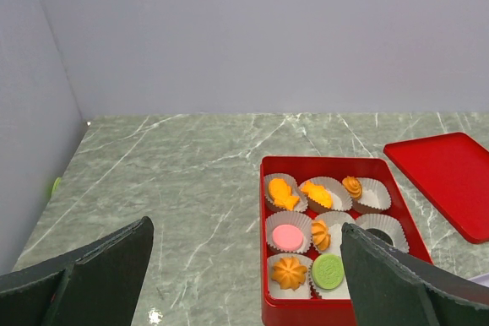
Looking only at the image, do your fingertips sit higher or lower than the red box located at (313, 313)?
Higher
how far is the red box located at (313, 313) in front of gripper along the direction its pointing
~44 mm
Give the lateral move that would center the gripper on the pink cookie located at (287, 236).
44 mm right
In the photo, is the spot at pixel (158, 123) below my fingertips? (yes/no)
No
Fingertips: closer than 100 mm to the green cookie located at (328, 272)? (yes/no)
No
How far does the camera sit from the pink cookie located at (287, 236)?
~473 mm
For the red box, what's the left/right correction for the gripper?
65 mm right
